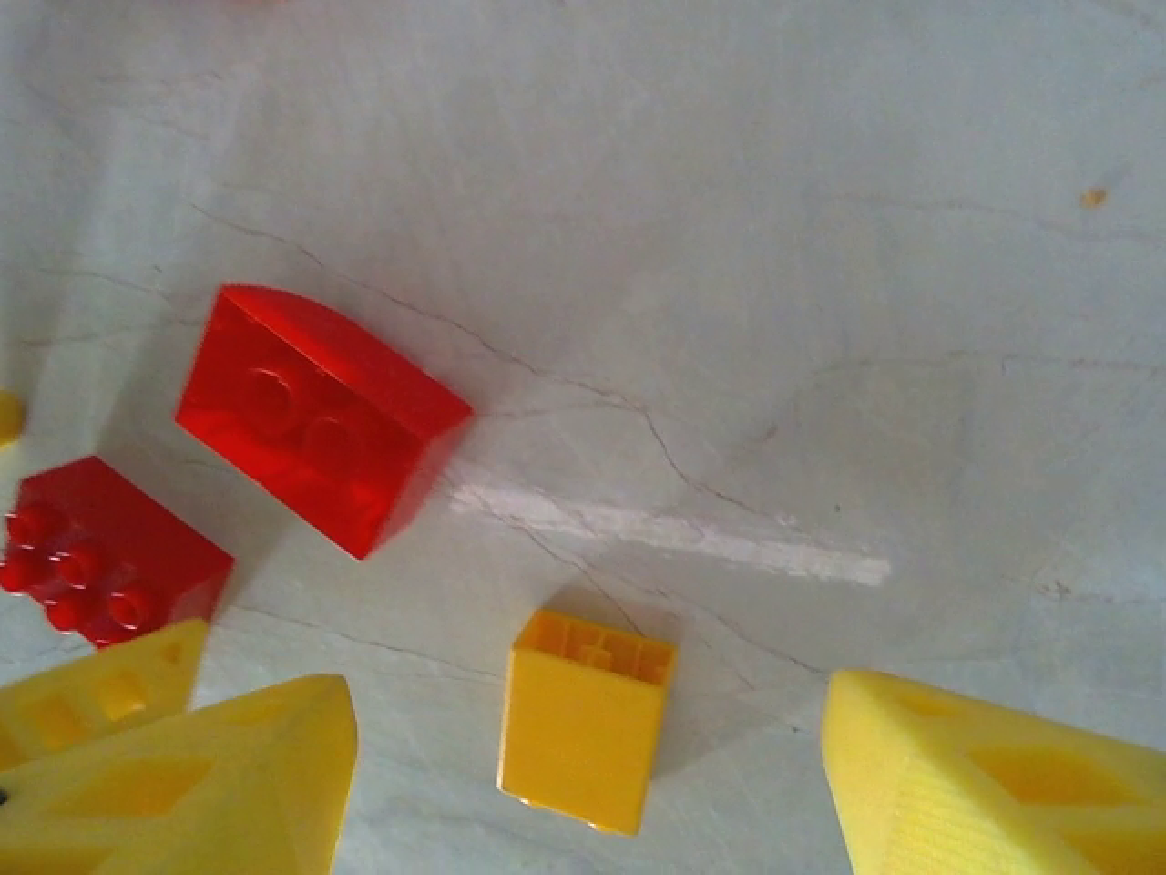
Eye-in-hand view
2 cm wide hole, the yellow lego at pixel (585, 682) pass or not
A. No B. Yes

A

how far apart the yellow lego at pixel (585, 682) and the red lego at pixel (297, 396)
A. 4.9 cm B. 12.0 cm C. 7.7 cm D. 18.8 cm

C

